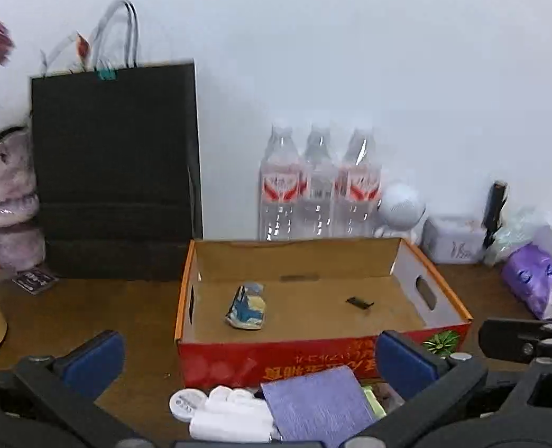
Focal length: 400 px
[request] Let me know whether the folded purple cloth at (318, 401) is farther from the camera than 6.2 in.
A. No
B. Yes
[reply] B.
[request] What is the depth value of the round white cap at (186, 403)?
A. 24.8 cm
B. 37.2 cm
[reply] B.
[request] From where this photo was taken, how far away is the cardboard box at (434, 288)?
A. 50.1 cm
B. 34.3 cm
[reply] A.
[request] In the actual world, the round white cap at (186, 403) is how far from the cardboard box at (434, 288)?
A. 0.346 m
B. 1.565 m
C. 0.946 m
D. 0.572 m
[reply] A.
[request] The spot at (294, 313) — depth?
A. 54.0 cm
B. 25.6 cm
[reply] A.
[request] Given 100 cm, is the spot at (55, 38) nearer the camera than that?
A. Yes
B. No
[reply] A.
